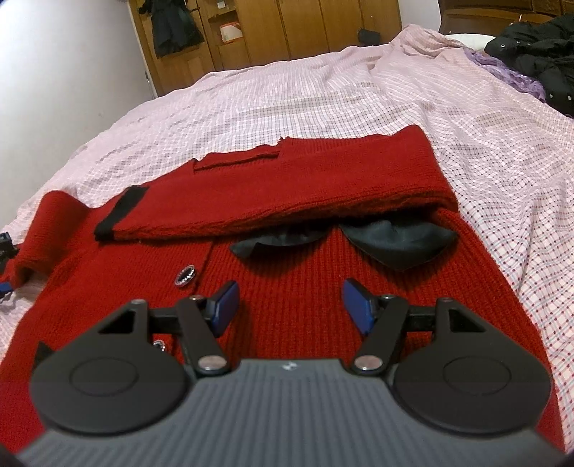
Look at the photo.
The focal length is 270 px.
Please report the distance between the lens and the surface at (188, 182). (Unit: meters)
~0.314 meters
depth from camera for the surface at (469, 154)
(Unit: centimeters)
~25.1 centimeters
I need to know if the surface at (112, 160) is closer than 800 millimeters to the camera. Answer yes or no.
yes
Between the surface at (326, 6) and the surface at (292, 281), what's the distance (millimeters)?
~2674 millimeters
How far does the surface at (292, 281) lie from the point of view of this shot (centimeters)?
~17.0 centimeters
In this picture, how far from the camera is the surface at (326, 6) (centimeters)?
~185.6 centimeters
